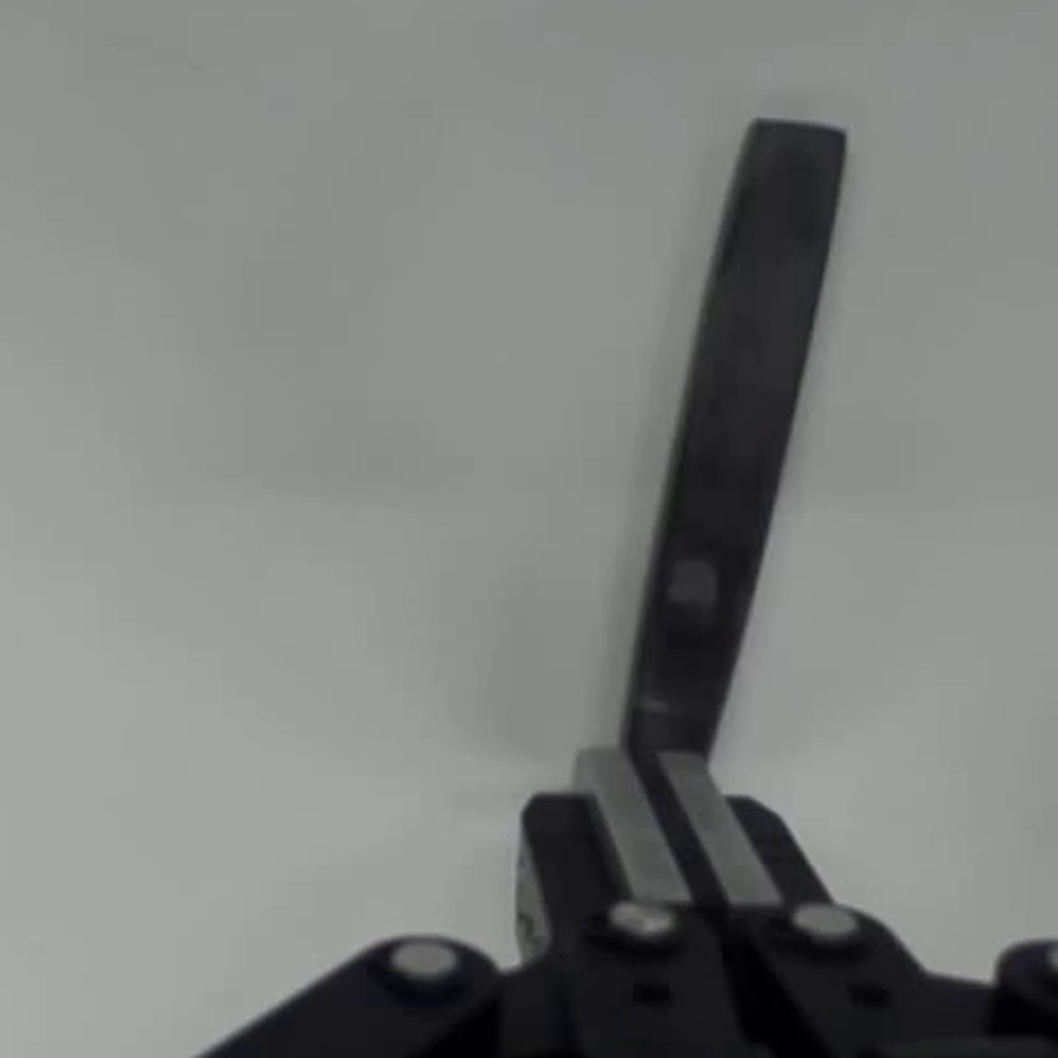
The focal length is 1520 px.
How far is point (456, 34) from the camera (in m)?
0.150
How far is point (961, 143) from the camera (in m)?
0.151
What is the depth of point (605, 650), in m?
0.167
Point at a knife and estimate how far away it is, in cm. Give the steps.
Location: (741, 401)
Edge pixels: (667, 749), (798, 122)
Apparent size = sqrt((798 - 667)**2 + (749 - 122)**2) = 641 px
Physical size ~ 6.6 cm
Depth = focal length * physical size / apparent size = 1520 * 6.6 / 641 = 15.7 cm
